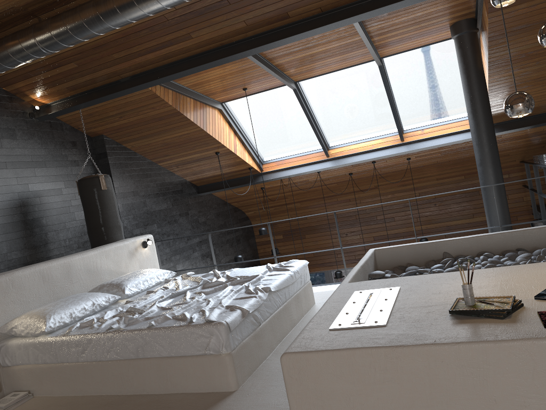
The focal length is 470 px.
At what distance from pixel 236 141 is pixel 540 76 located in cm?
459

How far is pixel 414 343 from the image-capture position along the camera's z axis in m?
2.09

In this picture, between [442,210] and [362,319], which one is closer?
[362,319]

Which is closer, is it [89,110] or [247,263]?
[89,110]

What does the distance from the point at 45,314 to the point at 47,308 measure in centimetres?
11

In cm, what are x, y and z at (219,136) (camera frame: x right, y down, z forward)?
(-85, -108, 756)

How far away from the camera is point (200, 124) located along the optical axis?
7.04 m

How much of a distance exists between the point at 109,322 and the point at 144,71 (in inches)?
128

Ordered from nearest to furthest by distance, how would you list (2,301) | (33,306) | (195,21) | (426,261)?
(2,301), (33,306), (426,261), (195,21)

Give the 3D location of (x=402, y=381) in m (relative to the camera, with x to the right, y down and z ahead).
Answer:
(0.57, 0.79, 2.09)

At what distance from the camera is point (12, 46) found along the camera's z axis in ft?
15.2

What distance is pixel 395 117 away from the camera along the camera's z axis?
753cm

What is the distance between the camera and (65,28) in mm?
4396

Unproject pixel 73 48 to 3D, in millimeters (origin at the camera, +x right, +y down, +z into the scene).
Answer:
(-2165, -1686, 5128)

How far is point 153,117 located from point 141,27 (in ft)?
6.34

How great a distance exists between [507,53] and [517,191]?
14.8 ft

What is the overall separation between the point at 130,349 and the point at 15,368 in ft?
3.51

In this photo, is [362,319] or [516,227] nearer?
[362,319]

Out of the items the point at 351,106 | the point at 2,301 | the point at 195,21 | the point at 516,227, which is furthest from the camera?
the point at 516,227

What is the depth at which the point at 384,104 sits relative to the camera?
25.0 feet

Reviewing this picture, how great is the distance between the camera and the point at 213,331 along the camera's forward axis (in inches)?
114

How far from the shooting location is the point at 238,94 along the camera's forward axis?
742 centimetres

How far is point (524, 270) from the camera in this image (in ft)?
9.47
